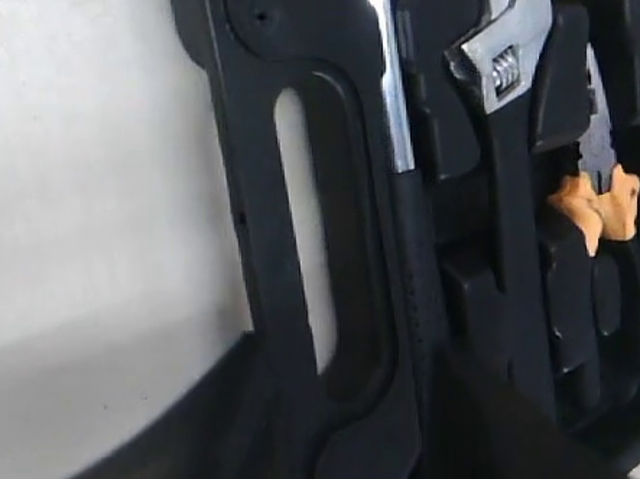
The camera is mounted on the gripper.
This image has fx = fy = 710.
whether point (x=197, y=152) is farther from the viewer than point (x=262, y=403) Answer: Yes.
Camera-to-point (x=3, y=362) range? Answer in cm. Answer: From where the picture was taken, point (x=3, y=362) is about 18.1 centimeters away.
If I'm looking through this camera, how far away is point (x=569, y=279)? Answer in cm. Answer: Measured from the camera, point (x=569, y=279) is 27.5 centimeters away.
